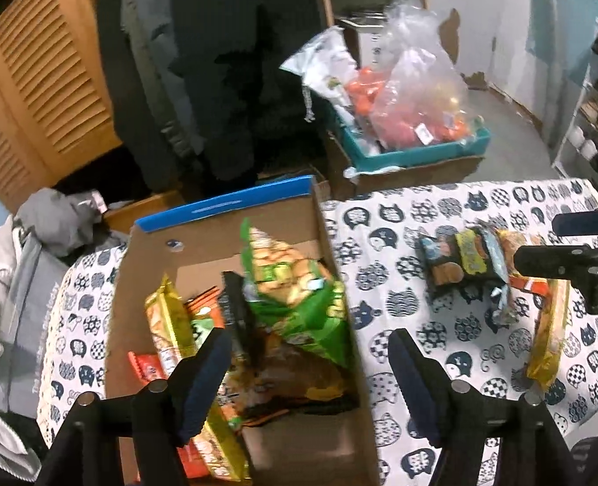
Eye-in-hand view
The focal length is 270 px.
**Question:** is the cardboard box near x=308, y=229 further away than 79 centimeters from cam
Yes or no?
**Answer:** no

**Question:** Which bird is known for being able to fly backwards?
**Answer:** The hummingbird

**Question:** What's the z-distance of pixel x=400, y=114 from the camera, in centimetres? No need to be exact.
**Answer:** 44 centimeters

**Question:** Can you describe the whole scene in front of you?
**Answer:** I see an open cardboard box of colourful snack packets on a white cloth with a dark cat-like print, with more packets lying on the cloth to the right. Behind it are dark hanging clothes, a slatted wooden door and a teal container holding plastic bags. Black gripper parts show at the bottom and right edges of the view.

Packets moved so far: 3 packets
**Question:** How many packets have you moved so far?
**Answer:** 3 packets

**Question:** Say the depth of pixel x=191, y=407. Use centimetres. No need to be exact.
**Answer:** 7 centimeters

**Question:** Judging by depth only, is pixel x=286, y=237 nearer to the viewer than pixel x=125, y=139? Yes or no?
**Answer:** yes

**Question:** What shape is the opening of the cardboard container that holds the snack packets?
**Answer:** Its opening is roughly rectangular.

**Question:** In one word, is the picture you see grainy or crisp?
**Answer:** Grainy

